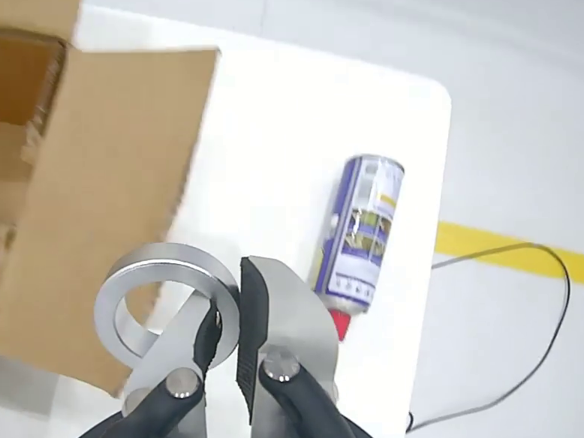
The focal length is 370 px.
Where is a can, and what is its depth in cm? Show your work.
Pixel: (364, 229)
Edge pixels: (322, 238), (384, 253)
Apparent size = √((384 − 322)² + (253 − 238)²) = 64 px
True size ≈ 6.6 cm
Distance = focal length × true size / apparent size = 370 × 6.6 / 64 = 38.2 cm
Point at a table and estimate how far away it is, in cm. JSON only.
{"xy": [294, 118], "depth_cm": 44.6}
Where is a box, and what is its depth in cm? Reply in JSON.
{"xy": [123, 172], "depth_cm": 24.3}
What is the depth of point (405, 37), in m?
1.196
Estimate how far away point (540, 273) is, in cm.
106.7
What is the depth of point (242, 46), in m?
0.454
